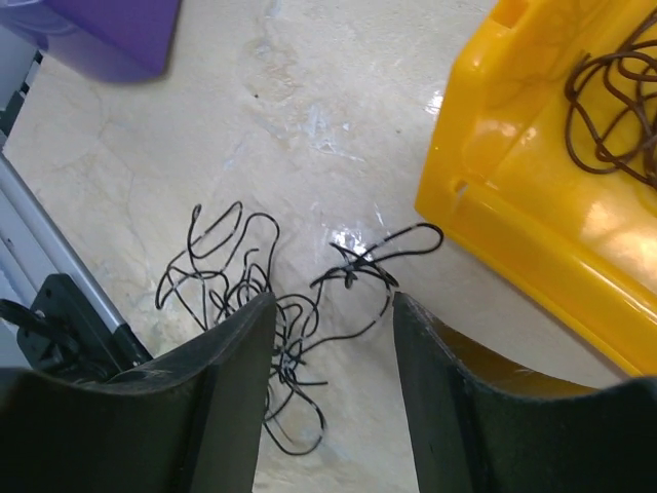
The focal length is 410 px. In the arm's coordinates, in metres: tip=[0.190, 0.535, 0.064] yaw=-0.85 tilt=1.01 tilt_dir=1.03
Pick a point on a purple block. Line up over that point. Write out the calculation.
Purple block: at (113, 40)
Where the gripper would land: (378, 296)
Offset right in the picture ≈ -0.131 m
Offset up in the picture ≈ 0.138 m
Picture right, in the arm's axes = (cos(yaw), sin(yaw)) = (cos(-0.85), sin(-0.85)) = (0.660, -0.751)
Picture up, in the arm's axes = (-sin(yaw), cos(yaw)) = (0.751, 0.660)
Move = offset right · picture right + offset up · picture up = -0.131 · (0.660, -0.751) + 0.138 · (0.751, 0.660) = (0.017, 0.189) m
Target = tip + move = (0.190, 0.535) + (0.017, 0.189) = (0.207, 0.724) m
Distance to move = √(0.017² + 0.189²) = 0.190 m
Already lined up (within 0.02 m)? 0.190 ≥ 0.02, so no
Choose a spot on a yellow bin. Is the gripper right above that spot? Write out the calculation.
Yellow bin: at (491, 211)
Where the gripper would land: (378, 296)
Offset right in the picture ≈ 0.056 m
Offset up in the picture ≈ 0.031 m
Picture right, in the arm's axes = (cos(yaw), sin(yaw)) = (cos(-0.85), sin(-0.85)) = (0.660, -0.751)
Picture up, in the arm's axes = (-sin(yaw), cos(yaw)) = (0.751, 0.660)
Move = offset right · picture right + offset up · picture up = 0.056 · (0.660, -0.751) + 0.031 · (0.751, 0.660) = (0.060, -0.022) m
Target = tip + move = (0.190, 0.535) + (0.060, -0.022) = (0.250, 0.513) m
Distance to move = √(0.060² + (-0.022)²) = 0.064 m
Lined up (within 0.02 m)? 0.064 ≥ 0.02, so no
